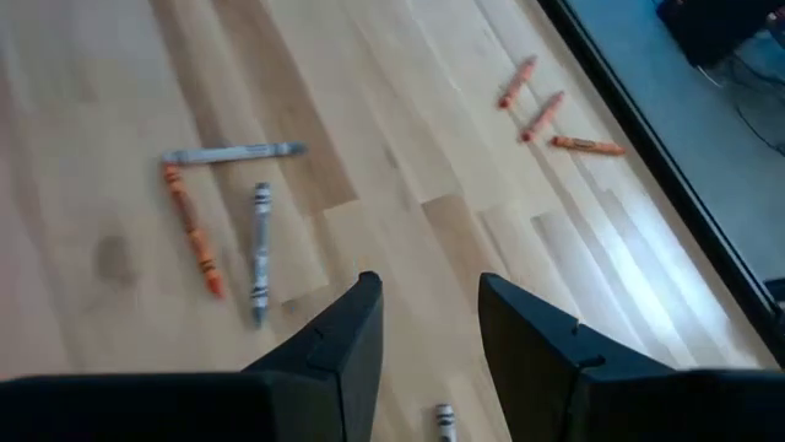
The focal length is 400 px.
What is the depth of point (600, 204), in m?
0.376
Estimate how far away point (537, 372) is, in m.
0.071
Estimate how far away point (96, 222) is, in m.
0.227
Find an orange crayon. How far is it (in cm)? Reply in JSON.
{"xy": [173, 178], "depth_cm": 24.4}
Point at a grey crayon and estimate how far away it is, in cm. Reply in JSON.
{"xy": [279, 149], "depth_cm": 28.0}
